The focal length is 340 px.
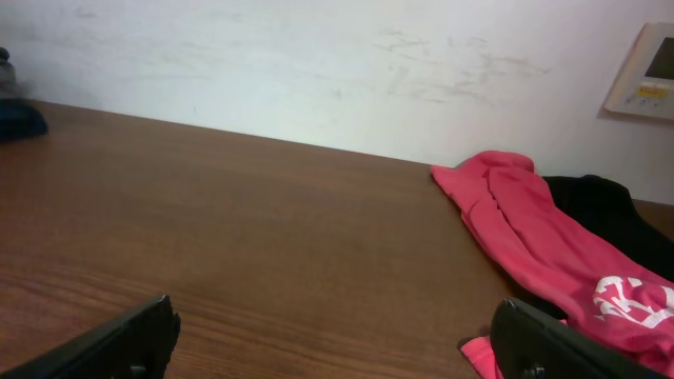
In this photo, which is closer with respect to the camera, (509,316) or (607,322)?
(509,316)

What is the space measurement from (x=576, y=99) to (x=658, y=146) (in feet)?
0.525

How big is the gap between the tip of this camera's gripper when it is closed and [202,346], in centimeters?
21.7

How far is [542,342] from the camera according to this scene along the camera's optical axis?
0.074m

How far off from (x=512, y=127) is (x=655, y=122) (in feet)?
0.678

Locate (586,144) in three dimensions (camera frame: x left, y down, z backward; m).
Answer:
(-0.414, -0.072, -0.556)

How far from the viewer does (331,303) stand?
1.035ft

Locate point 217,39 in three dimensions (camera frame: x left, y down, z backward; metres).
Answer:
(0.194, -0.249, -0.567)

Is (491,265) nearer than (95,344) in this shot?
No

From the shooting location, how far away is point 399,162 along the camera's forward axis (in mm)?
606

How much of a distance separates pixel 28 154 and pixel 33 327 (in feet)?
1.157

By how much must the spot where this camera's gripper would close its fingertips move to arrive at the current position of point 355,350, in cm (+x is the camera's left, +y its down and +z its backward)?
(-1.8, 9.7, -18.2)

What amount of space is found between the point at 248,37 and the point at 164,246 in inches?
14.55

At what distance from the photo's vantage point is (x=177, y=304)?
29.6cm

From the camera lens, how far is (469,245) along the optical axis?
416 mm

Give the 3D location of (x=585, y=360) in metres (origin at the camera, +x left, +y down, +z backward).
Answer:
(-0.046, 0.032, -0.062)

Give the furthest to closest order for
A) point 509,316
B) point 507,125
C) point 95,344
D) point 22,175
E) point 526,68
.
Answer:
point 507,125 > point 526,68 > point 22,175 > point 509,316 > point 95,344

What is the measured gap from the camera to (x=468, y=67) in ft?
1.731

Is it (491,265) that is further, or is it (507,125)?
(507,125)

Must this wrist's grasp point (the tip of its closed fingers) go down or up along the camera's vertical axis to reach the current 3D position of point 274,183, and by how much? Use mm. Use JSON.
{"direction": "up", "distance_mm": 42}

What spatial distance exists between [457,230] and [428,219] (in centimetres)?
3.9

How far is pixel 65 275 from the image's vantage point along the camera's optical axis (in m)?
0.311

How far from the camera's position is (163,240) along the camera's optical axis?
1.202ft

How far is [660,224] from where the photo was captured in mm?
520

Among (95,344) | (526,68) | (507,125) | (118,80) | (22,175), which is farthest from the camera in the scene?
(118,80)

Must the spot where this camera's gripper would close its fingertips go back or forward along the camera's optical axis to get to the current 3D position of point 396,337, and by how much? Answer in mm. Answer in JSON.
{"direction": "forward", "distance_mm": 197}

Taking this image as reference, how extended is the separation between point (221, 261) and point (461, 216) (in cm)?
31.8
